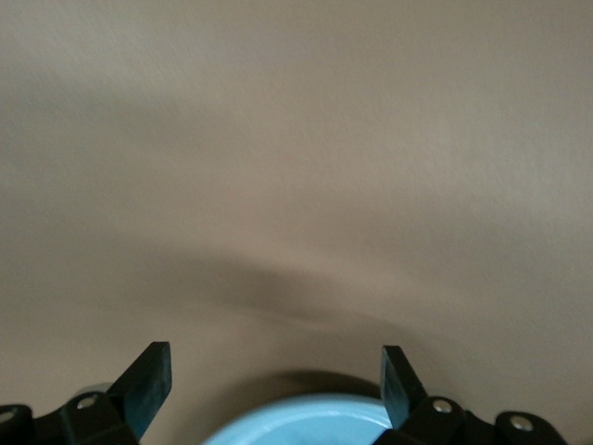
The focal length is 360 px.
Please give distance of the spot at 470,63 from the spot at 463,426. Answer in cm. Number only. 16.2
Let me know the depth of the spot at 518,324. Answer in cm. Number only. 20.9
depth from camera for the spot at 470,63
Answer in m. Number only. 0.177
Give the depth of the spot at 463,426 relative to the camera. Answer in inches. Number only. 3.9
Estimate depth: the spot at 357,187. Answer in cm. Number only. 19.0
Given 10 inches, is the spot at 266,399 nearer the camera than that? Yes
